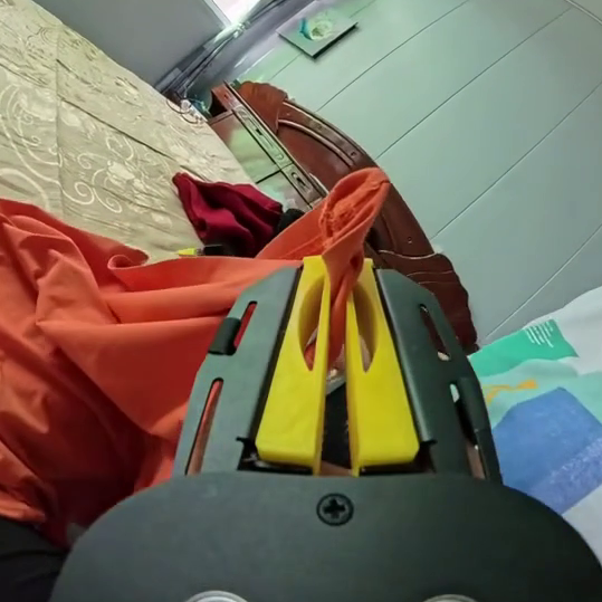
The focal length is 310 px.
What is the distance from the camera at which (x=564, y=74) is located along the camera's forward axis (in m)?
1.290

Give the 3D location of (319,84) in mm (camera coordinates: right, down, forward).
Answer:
(114, -1703, 2092)

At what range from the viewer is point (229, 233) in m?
1.035

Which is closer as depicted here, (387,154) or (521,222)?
(521,222)

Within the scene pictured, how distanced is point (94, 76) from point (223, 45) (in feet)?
5.995

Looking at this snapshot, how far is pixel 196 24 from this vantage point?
77.35 inches

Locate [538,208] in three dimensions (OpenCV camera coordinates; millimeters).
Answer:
(1409, -522, 1453)

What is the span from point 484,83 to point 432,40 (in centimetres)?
57.4

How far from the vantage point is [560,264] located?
140.6cm

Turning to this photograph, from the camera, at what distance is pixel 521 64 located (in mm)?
1428

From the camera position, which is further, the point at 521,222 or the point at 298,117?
the point at 298,117

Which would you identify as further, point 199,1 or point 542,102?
point 199,1

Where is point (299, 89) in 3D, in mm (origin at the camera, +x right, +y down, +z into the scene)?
(-47, -1693, 2164)

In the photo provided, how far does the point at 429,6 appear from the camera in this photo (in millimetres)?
1688

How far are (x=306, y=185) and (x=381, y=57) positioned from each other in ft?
4.217

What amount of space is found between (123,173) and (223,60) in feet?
8.001

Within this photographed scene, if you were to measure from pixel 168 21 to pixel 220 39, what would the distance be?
0.527m

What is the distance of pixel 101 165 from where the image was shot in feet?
2.444

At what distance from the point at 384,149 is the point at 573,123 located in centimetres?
134.5

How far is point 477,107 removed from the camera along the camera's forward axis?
159.1cm

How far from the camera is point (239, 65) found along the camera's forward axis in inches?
96.65
